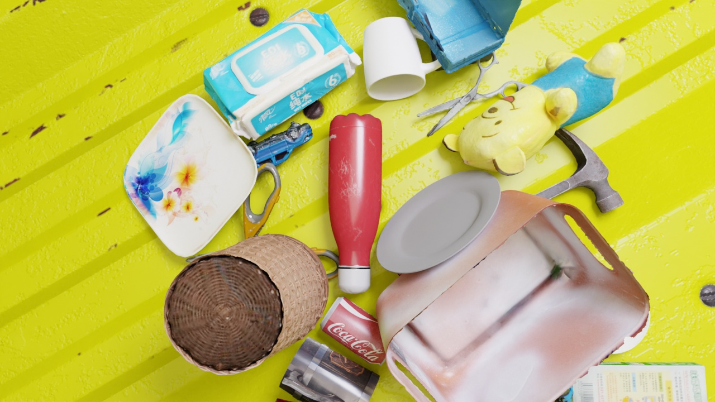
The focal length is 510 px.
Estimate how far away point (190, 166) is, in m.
0.708
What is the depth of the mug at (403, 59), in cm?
70.3
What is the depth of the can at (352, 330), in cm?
68.6
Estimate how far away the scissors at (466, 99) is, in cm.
72.1
